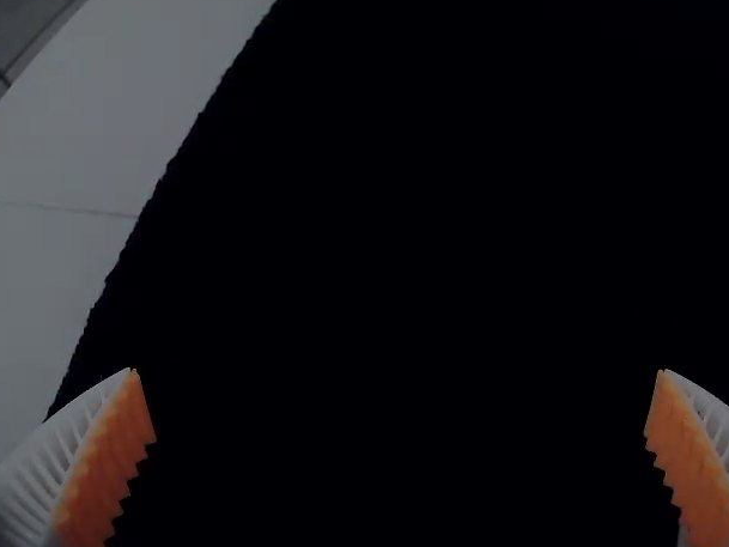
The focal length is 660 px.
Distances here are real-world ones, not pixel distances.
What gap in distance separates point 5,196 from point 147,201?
4.83 inches

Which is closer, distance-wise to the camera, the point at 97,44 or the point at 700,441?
the point at 700,441

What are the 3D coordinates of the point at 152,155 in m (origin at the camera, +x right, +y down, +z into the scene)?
(-0.125, -0.069, 0.363)

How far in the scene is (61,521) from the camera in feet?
0.279

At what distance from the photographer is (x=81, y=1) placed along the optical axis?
2089 millimetres

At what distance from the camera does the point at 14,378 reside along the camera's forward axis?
27.7cm

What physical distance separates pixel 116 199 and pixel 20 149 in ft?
0.367

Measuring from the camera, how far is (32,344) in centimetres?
28.9

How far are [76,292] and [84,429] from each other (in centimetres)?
22.6

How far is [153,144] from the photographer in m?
0.368

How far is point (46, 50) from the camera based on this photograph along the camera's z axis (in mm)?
459

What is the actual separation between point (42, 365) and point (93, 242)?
7.6cm

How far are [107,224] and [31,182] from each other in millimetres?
81

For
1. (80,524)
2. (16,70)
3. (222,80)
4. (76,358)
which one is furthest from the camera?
(16,70)

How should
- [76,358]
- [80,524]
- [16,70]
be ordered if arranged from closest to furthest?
[80,524], [76,358], [16,70]

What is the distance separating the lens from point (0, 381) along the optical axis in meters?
0.275

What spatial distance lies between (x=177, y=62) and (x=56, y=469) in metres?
0.381

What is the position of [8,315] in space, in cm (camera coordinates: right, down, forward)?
(-19.1, 2.1, 30.0)

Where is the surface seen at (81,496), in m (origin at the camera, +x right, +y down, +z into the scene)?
(-0.047, 0.036, 0.093)

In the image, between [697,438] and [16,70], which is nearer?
[697,438]

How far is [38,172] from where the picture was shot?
1.191 ft

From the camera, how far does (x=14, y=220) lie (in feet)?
1.116

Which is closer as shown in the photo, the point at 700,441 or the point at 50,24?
the point at 700,441
